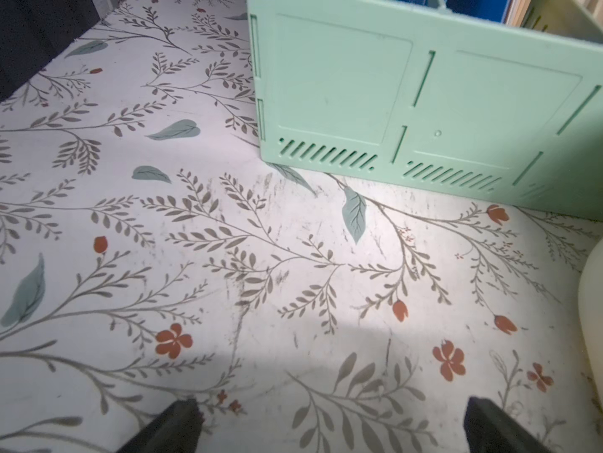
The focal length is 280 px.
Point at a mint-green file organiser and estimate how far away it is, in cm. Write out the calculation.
Location: (535, 117)
Edges: (464, 195), (494, 23)
Apparent size = √((494 − 464)² + (195 − 23)²) = 175 px
Real size ≈ 9.0 cm
Depth = focal length × real size ÷ apparent size = 280 × 9.0 ÷ 175 = 14.4 cm
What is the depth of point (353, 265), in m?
0.155
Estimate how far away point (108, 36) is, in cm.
23.4
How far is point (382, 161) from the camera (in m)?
0.175
